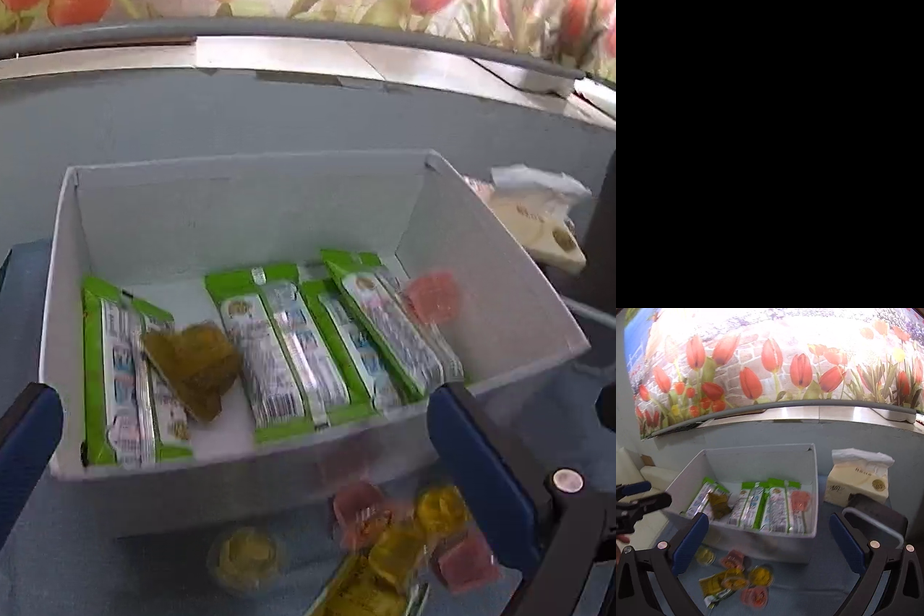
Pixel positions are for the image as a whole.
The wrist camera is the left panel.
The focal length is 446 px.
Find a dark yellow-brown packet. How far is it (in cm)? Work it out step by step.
Location: (195, 361)
Edges: (167, 383), (229, 338)
Size in the image = sqrt((229 - 167)^2 + (383 - 338)^2) = 77 px
Actual size: about 4.9 cm
Depth = focal length * actual size / size in the image = 446 * 4.9 / 77 = 28.4 cm
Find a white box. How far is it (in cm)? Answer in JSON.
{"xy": [503, 278], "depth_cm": 27.6}
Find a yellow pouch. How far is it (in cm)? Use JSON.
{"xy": [357, 613], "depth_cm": 17.8}
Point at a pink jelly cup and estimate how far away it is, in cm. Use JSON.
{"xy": [433, 296], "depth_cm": 31.9}
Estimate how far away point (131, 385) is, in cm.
24.8
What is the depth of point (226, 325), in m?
0.324
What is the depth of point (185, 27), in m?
0.346
